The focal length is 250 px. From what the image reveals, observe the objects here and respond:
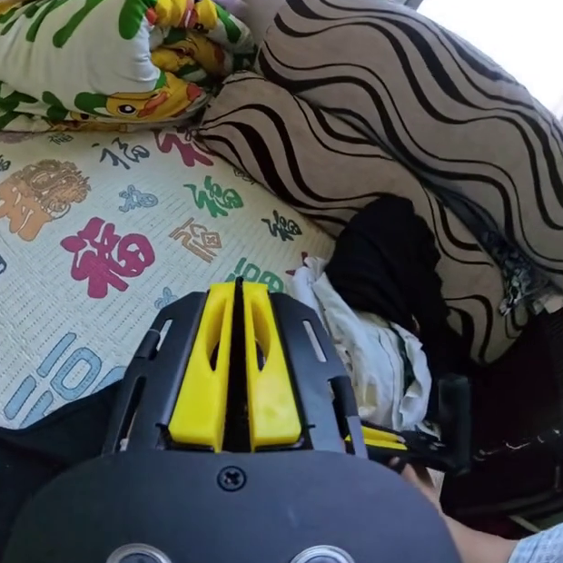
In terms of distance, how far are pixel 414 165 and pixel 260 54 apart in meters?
0.547

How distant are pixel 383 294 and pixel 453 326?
44.6cm

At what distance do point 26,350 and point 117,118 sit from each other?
1.935ft

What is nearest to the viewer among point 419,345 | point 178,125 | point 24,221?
point 24,221

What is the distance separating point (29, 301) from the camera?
0.868ft

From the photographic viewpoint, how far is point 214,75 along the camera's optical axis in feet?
2.242

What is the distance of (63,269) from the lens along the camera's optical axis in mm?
321

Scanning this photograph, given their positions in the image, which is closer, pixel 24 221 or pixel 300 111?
pixel 24 221

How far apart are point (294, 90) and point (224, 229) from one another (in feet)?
1.492

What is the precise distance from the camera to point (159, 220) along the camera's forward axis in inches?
18.88

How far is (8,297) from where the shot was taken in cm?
24.5

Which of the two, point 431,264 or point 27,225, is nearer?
point 27,225

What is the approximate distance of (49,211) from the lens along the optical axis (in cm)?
35.1

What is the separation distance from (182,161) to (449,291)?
878 millimetres

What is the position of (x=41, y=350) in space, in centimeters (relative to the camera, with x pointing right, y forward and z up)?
(-33.3, 24.6, -10.2)

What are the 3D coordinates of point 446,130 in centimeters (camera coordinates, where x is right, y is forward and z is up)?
(43.7, 51.8, 37.4)

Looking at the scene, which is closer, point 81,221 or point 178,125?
point 81,221

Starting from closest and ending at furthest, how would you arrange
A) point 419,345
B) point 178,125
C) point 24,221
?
point 24,221, point 419,345, point 178,125

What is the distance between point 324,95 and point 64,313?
774 mm

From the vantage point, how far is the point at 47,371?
24.0 cm

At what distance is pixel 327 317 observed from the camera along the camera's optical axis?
50.1 centimetres

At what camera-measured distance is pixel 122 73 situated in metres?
0.344

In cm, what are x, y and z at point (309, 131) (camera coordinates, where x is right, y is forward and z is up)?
(8.7, 62.2, 40.1)
